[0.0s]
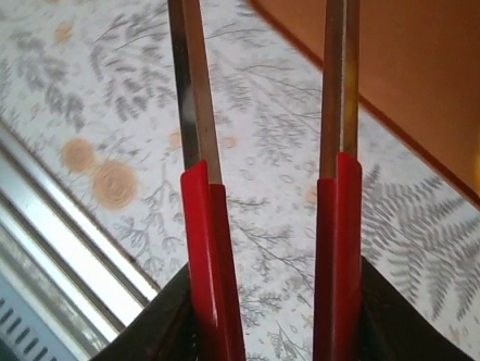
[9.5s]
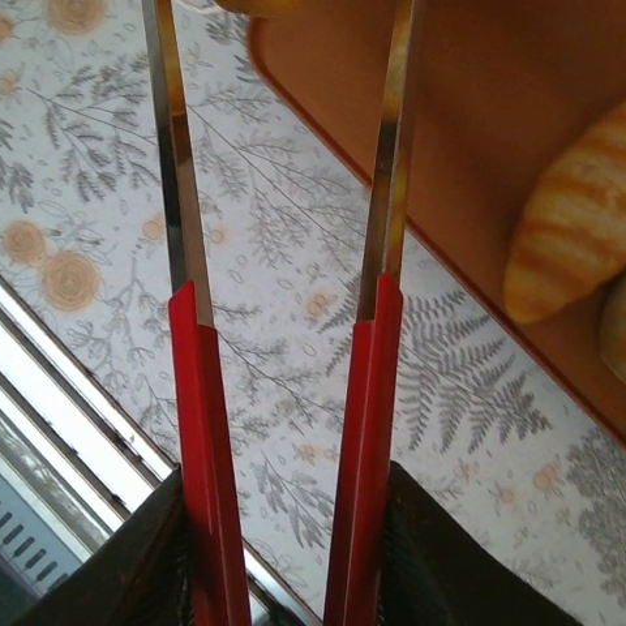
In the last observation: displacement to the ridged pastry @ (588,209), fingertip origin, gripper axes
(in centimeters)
right 16.4; up 0.3; forward 19.2

